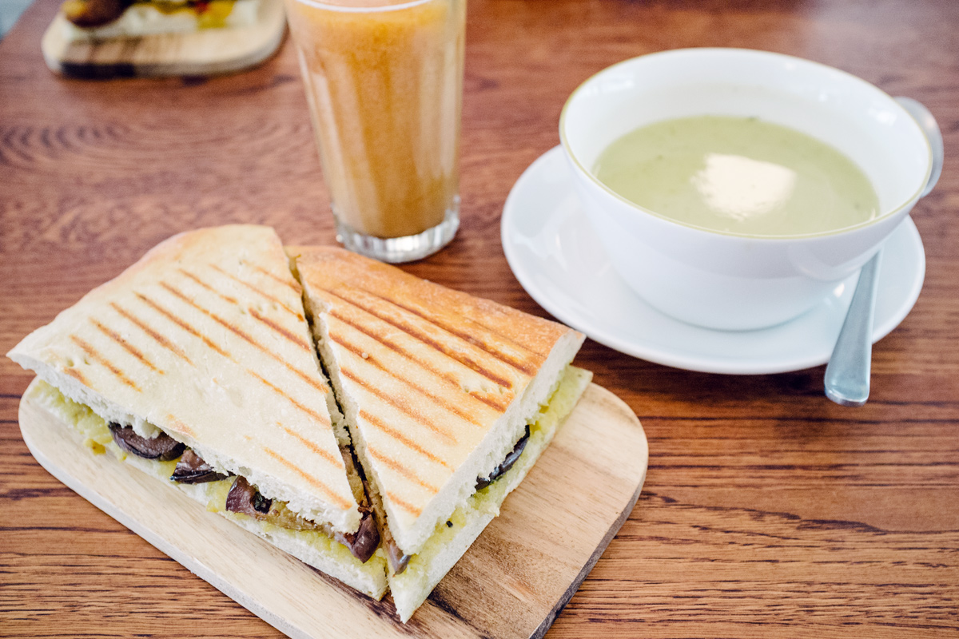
Width of the grilled sandwich near (300,426) please. Measure in meters. No need to be exact. Number only.
=> 0.10
longest dimension the grilled sandwich near (300,426)
Measure in meters. No need to be exact. Number only.
=> 0.17
From this vantage point, how far off is the white saucer? Measure in meters. No need to be exact. Number only.
=> 0.33
